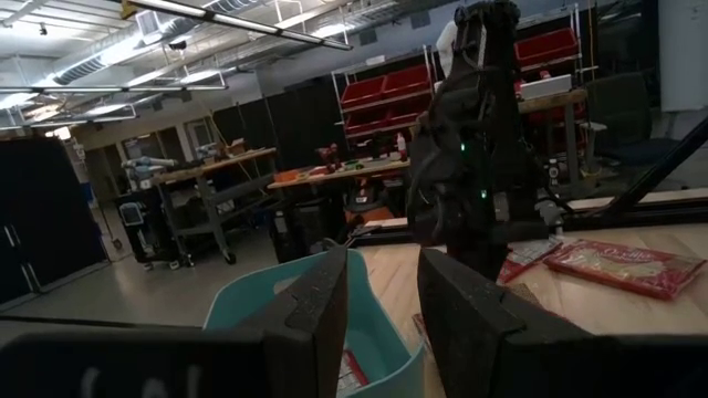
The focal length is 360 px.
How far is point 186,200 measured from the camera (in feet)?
13.476

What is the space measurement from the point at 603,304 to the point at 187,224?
428.3 cm

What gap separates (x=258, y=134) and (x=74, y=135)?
3.055 m

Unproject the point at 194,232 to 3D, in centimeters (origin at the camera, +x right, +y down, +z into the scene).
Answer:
(-180.9, 34.1, 398.2)

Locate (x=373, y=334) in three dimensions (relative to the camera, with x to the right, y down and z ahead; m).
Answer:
(0.021, 0.166, 0.447)

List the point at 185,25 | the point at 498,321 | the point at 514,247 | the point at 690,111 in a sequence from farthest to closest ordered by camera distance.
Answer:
1. the point at 185,25
2. the point at 690,111
3. the point at 514,247
4. the point at 498,321

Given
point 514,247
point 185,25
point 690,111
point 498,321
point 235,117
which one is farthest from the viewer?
point 235,117

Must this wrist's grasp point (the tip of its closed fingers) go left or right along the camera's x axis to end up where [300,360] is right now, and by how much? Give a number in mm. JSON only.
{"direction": "left", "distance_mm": 18}

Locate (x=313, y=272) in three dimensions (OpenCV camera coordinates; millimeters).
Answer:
(-10, 17, 85)

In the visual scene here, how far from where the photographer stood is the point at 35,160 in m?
4.166

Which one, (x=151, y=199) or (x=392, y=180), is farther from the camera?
(x=151, y=199)

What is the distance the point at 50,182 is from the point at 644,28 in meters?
6.806

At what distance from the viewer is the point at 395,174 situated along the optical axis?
344.3cm

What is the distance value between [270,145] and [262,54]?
154.5 centimetres

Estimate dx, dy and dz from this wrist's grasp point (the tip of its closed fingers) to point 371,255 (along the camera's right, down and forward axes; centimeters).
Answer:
(2.2, 9.7, 66.8)

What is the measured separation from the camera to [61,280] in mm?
4323

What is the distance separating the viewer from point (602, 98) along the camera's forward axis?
9.969ft

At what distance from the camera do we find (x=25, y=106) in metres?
5.164

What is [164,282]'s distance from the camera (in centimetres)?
378.8

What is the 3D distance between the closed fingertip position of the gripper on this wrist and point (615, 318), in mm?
437

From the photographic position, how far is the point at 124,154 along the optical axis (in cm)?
527.1

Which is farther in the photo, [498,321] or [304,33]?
[304,33]

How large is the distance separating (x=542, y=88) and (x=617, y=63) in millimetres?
1839

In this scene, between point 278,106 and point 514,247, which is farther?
point 278,106

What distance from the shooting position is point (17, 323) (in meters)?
3.545

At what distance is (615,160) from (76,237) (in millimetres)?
5988

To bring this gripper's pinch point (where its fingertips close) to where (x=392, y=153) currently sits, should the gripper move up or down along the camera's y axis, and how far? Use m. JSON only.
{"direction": "up", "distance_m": 0.513}
